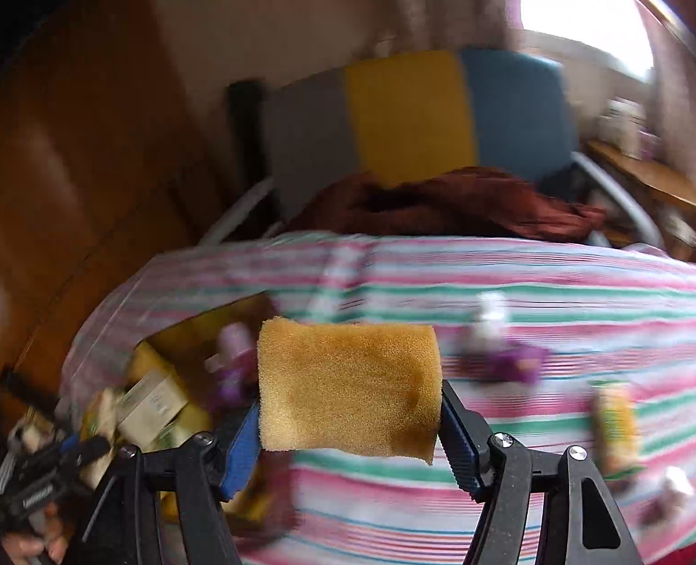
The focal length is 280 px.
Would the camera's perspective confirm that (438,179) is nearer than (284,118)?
Yes

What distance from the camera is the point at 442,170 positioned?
2.724ft

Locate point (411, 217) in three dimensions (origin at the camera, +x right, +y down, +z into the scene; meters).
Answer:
(0.123, -0.128, 0.523)

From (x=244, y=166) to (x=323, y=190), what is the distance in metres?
0.701

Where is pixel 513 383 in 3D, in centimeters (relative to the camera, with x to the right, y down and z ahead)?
(16.9, 9.9, 23.3)

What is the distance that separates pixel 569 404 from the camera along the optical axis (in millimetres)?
193

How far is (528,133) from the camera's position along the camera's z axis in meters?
0.662

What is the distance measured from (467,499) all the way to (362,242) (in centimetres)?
41.1

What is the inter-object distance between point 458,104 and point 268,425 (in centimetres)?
94.6

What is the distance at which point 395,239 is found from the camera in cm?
47.2

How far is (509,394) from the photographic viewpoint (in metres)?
0.226

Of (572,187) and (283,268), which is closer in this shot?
(283,268)

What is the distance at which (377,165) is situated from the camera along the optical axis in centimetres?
89.4

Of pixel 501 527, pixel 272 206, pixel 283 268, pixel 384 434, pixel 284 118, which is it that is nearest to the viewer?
pixel 501 527

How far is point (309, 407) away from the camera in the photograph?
0.308ft

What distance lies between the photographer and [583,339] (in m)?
0.237

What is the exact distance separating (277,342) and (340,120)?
0.943m

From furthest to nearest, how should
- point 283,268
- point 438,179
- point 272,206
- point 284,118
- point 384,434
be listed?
1. point 272,206
2. point 284,118
3. point 438,179
4. point 283,268
5. point 384,434

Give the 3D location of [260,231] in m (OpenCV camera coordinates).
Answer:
(-0.351, -0.210, 1.083)

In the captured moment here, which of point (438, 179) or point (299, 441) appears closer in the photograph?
point (299, 441)

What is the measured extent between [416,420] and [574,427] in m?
0.230

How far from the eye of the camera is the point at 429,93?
0.711 meters

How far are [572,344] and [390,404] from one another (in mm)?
286
